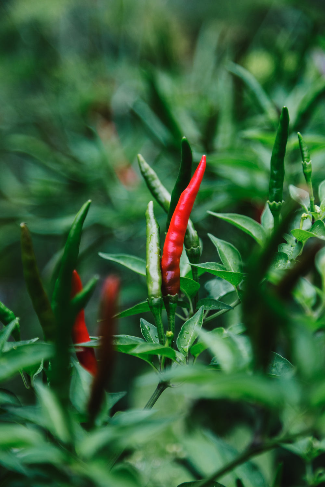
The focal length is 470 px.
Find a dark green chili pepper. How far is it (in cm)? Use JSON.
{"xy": [66, 305], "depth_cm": 13.9}
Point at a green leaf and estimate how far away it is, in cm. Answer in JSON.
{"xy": [52, 413], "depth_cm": 13.7}
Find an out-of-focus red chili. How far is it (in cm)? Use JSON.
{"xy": [82, 331], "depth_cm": 19.0}
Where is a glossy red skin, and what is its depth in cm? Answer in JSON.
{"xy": [178, 233], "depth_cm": 18.5}
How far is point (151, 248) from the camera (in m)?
0.183
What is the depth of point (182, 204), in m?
0.182
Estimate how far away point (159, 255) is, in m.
0.183
